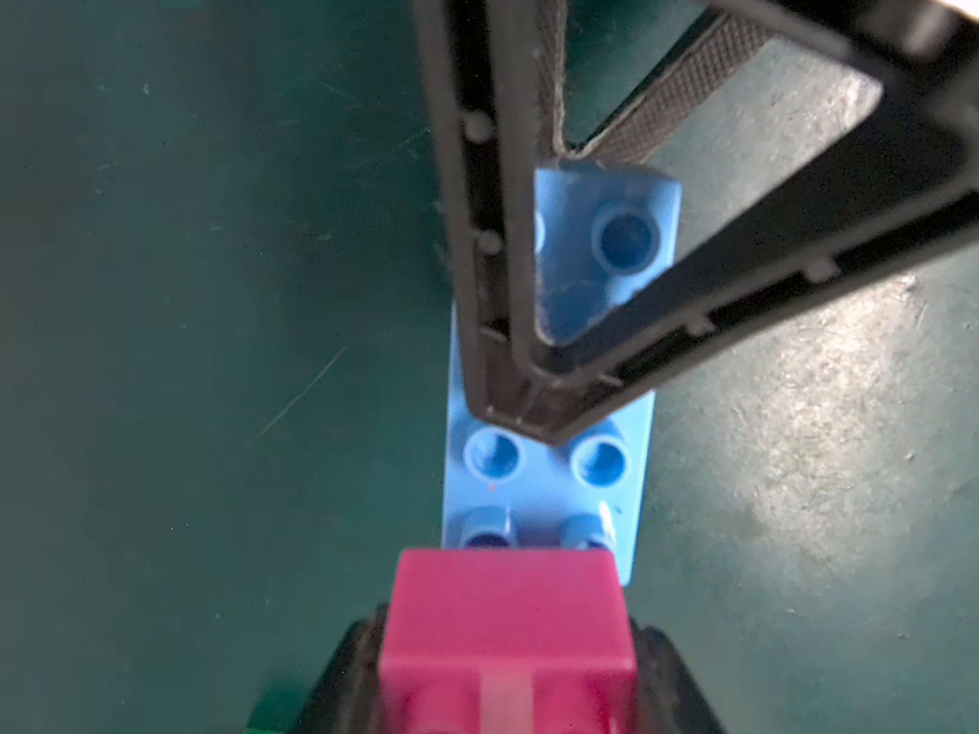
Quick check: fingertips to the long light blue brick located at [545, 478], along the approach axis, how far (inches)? In the pointing direction, the distance still to close between the jaws and the long light blue brick located at [545, 478] is 0.9 in.
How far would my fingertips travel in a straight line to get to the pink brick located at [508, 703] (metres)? Right now, the pink brick located at [508, 703] is 0.014 m from the gripper tips.
